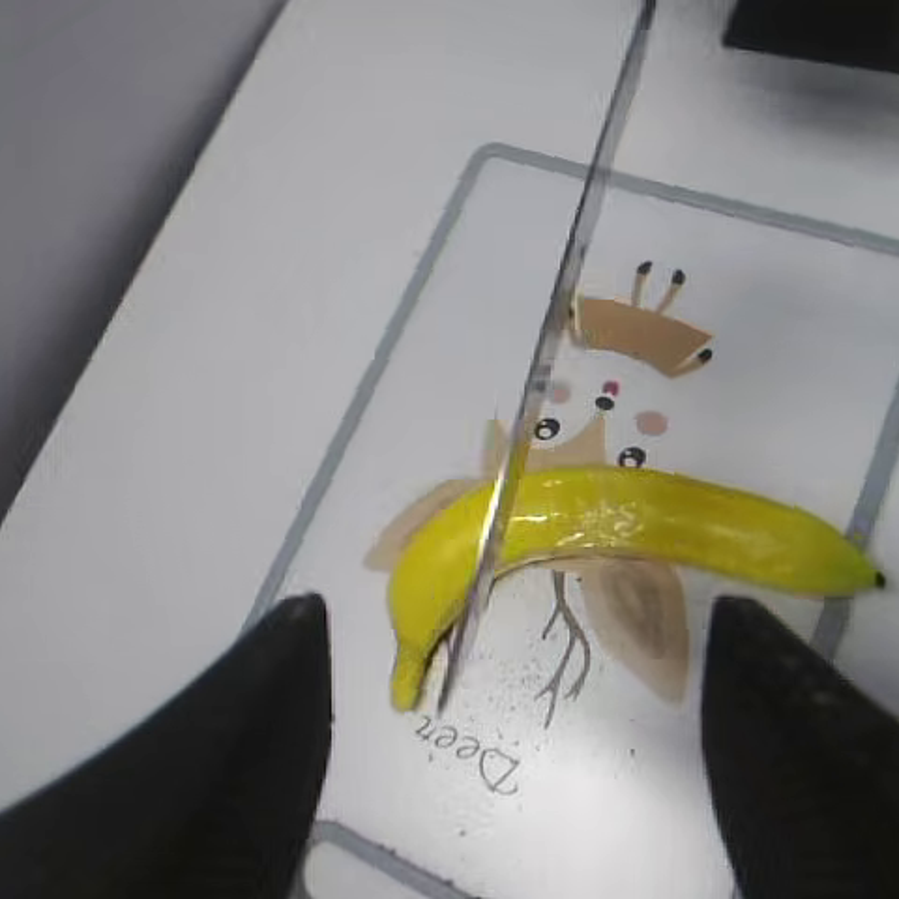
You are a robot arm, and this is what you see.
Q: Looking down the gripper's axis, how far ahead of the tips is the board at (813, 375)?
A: About 25.3 centimetres
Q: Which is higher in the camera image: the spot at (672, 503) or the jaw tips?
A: The spot at (672, 503)
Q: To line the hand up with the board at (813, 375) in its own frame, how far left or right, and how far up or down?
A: Right: 12.2 centimetres, then down: 3.9 centimetres
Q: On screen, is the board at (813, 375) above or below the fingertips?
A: Above
